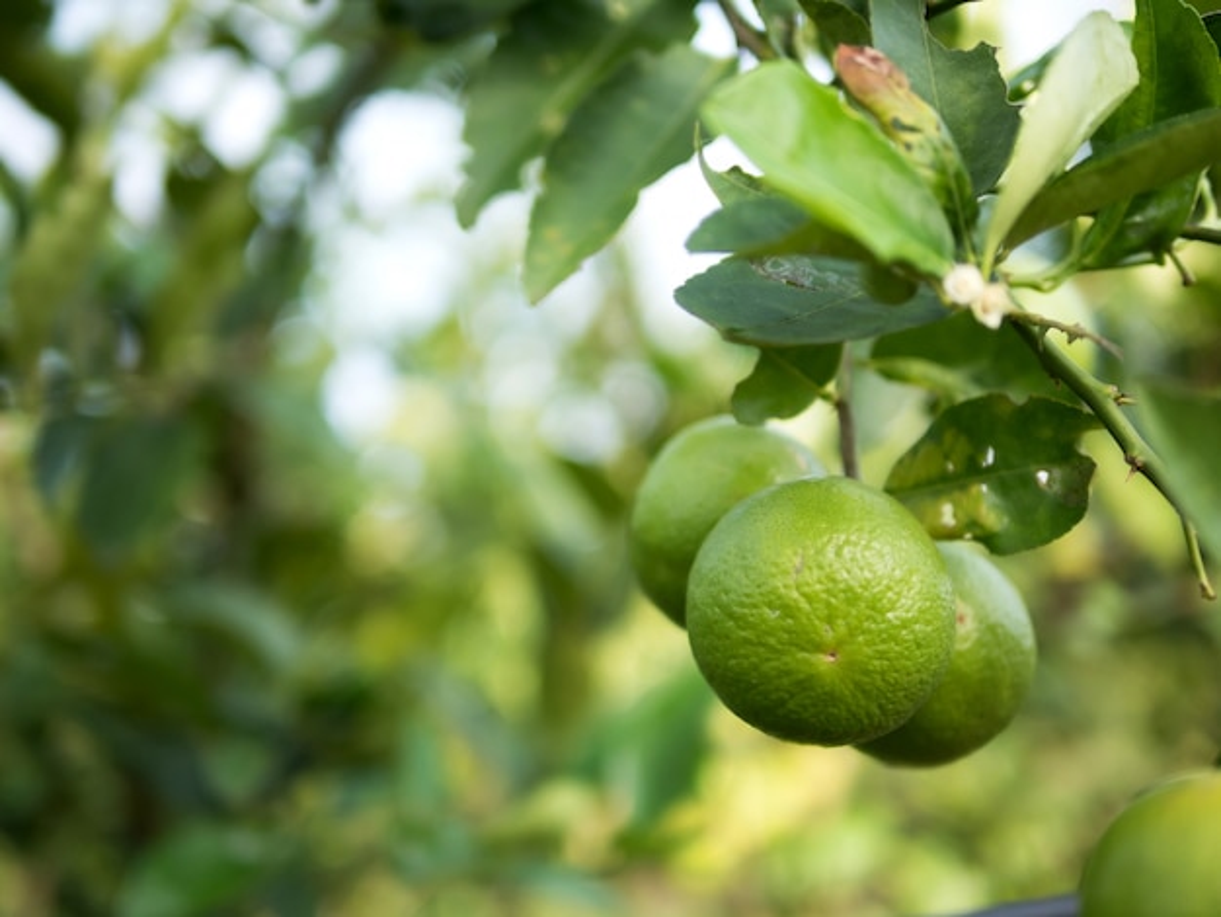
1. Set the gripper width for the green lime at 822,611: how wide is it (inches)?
2.0 inches
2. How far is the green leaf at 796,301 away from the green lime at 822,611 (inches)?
2.3 inches
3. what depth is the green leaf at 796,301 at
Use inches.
15.7 inches
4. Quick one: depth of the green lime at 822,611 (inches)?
16.0 inches
